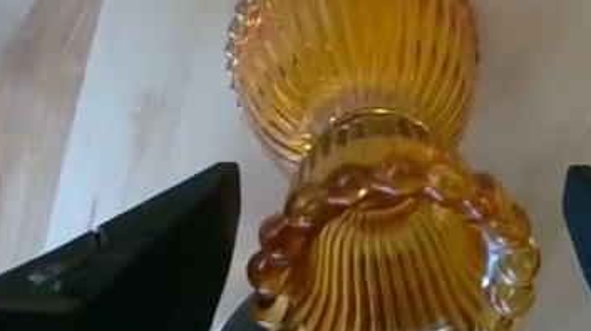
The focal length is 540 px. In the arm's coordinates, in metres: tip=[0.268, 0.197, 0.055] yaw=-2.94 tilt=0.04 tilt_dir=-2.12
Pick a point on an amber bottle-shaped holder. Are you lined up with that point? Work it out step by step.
Amber bottle-shaped holder: at (359, 71)
Going straight down, the gripper lands at: (408, 187)
Gap right in the image ≈ -0.010 m
Gap up in the image ≈ 0.019 m
Image right, in the arm's axes = (cos(yaw), sin(yaw)) = (cos(-2.94), sin(-2.94)) = (-0.980, -0.200)
Image up, in the arm's axes = (-sin(yaw), cos(yaw)) = (0.200, -0.980)
Move = gap right × image right + gap up × image up = -0.010 × (-0.980, -0.200) + 0.019 × (0.200, -0.980) = (0.014, -0.017) m
Target = tip + move = (0.268, 0.197) + (0.014, -0.017) = (0.282, 0.180) m
Distance to move = √(0.014² + (-0.017)²) = 0.022 m
Lined up (within 0.02 m)? 0.022 ≥ 0.02, so no
